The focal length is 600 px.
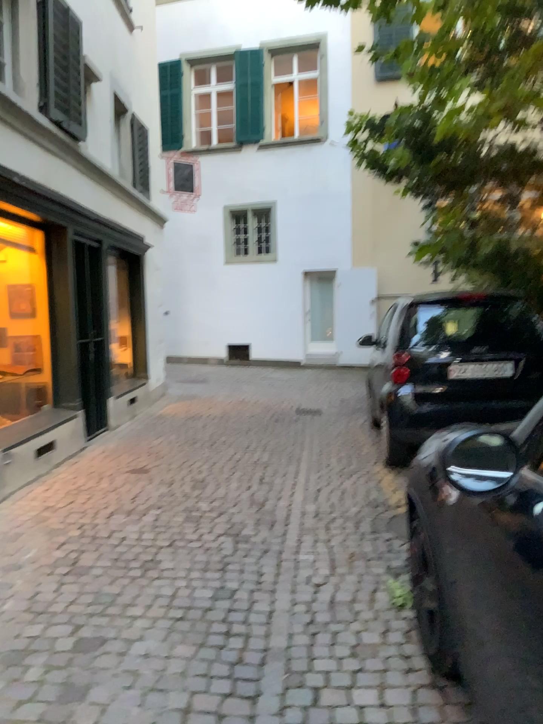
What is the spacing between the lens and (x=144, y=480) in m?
4.70

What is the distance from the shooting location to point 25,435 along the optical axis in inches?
185

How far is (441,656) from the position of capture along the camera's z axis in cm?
229

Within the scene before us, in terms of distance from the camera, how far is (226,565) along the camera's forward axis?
3174 millimetres

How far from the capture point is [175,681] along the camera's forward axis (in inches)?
87.0

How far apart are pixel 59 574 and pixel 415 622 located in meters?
1.77

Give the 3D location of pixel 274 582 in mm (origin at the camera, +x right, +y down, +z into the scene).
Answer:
(20, 1132, 2980)

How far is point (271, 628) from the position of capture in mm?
2568

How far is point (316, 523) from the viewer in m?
3.80

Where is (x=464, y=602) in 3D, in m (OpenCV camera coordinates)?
(0.60, 0.77, 1.86)

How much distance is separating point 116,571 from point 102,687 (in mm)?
948

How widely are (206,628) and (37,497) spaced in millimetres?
2154

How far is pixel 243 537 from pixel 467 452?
239cm

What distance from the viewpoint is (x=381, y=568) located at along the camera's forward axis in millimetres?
3098

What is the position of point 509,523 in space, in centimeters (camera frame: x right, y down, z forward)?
(55, 39, 138)

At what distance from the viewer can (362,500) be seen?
4207 millimetres
